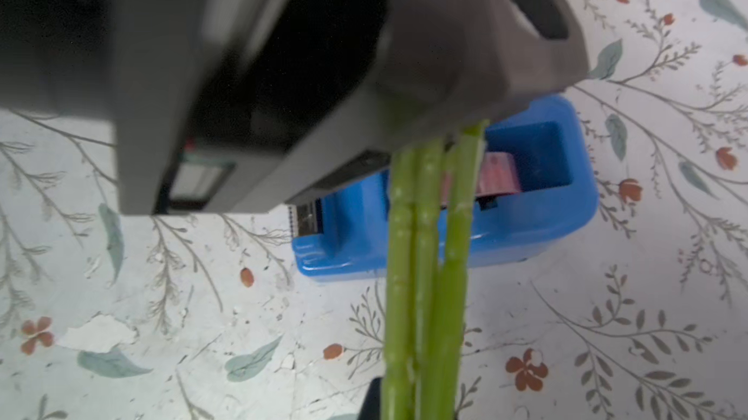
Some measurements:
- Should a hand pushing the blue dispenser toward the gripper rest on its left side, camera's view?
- No.
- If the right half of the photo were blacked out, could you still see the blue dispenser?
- No.
